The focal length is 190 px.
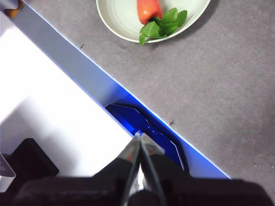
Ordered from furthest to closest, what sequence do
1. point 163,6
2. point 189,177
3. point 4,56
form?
1. point 4,56
2. point 163,6
3. point 189,177

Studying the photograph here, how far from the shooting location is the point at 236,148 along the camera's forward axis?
0.276m

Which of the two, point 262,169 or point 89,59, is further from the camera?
point 89,59

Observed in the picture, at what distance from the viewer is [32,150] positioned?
1.117ft

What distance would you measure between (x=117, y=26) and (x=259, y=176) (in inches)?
12.74

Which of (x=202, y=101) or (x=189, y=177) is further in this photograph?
(x=202, y=101)

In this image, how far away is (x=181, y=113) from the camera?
30.2 cm

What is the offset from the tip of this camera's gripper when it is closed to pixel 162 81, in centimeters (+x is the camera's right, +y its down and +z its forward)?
(3.6, -6.0, 18.3)

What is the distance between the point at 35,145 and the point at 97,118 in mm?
124

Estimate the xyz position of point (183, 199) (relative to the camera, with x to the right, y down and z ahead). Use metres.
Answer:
(0.012, 0.027, 0.054)

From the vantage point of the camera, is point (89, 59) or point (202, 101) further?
point (89, 59)

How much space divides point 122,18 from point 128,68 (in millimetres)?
96

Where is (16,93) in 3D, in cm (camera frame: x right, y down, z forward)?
(-24.4, -1.7, 38.3)

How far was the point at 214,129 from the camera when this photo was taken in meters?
0.287

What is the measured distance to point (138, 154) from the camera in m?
0.111

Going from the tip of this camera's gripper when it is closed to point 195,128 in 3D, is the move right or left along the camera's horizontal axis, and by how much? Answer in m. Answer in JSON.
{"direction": "right", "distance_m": 0.082}

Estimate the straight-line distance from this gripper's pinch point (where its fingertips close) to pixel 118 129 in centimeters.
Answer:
19.2

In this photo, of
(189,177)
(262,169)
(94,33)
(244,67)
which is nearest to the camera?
(189,177)

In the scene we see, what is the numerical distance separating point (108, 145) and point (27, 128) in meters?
0.166

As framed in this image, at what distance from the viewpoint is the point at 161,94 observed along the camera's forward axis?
0.314 m

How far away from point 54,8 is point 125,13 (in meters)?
0.153

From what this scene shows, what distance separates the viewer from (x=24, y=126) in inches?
14.45

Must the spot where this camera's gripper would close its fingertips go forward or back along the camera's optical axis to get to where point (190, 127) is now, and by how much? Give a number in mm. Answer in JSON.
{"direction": "forward", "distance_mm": 162}

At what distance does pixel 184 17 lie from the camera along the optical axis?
0.297 metres

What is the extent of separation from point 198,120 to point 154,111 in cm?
6.8

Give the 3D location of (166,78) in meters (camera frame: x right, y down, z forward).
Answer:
(0.042, -0.039, 0.316)

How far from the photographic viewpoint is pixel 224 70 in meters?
0.296
